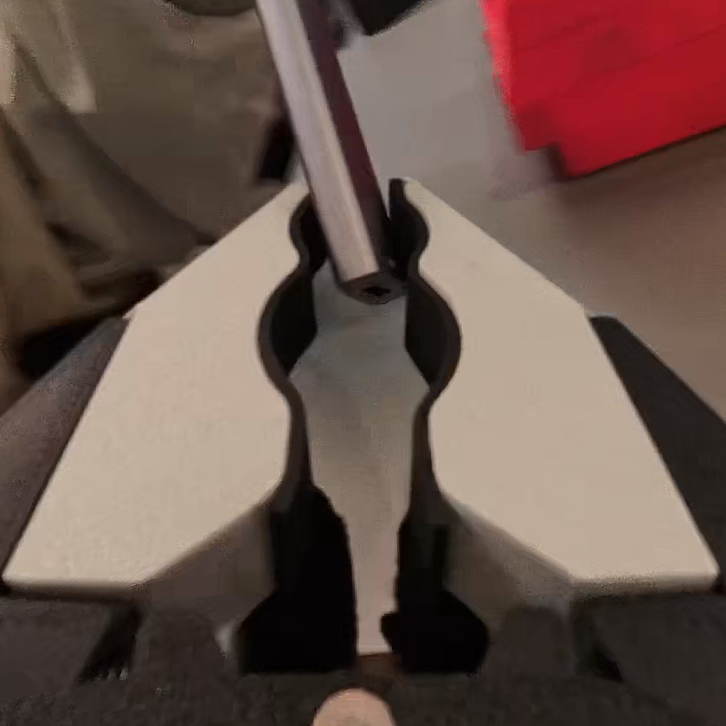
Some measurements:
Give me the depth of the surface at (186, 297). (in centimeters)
Approx. 10 cm.
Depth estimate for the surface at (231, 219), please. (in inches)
Approx. 14 in.
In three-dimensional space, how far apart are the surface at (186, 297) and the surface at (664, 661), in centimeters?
Approx. 7 cm.
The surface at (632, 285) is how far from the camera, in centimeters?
Approx. 28 cm.
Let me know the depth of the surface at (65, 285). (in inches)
Approx. 16 in.
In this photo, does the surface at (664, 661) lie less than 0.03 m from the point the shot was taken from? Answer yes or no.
No.
